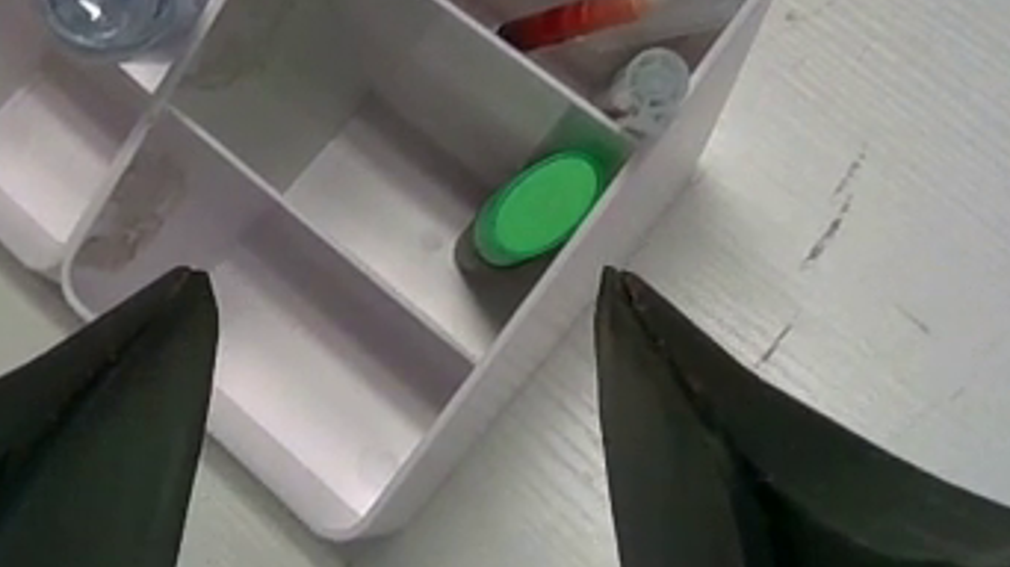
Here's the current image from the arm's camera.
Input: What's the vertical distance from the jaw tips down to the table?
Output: 17.9 centimeters
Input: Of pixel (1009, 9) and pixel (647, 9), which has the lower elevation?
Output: pixel (1009, 9)
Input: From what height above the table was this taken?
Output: 32.3 centimeters
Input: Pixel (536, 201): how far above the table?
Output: 10.6 centimeters
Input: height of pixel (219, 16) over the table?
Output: 10.3 centimeters
